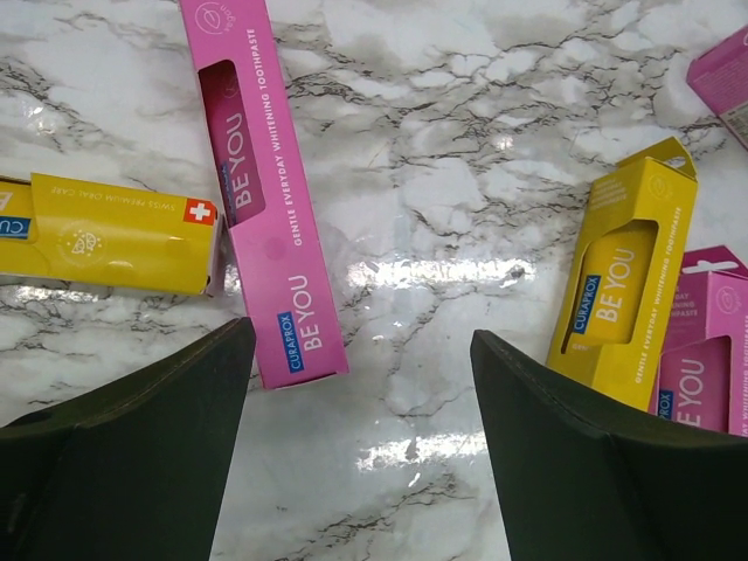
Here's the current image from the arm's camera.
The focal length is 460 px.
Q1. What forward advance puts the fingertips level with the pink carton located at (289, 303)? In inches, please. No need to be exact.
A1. around 1 in

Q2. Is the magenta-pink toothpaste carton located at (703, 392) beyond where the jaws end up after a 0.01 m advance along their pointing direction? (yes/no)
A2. yes

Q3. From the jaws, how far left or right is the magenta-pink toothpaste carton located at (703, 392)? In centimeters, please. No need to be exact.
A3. right: 17 cm

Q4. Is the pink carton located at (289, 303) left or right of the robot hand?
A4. left

